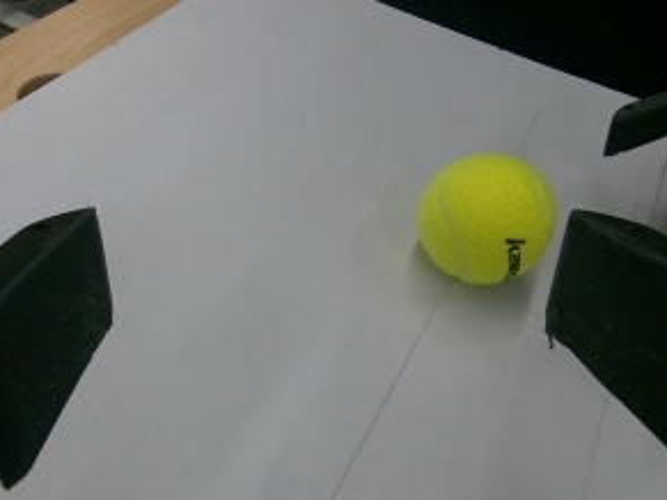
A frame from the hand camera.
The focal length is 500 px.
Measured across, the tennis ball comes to 6.4 cm.
